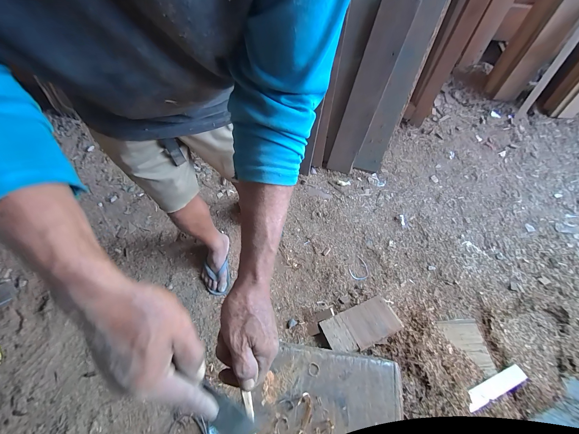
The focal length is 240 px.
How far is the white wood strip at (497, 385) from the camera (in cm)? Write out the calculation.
Edges: (469, 405), (524, 372)
Actual size ≈ 21.0 cm
Size in the image = √((524 - 469)² + (405 - 372)²) = 64 px
Distance = focal length · actual size / size in the image = 240 · 21.0 / 64 = 78.8 cm
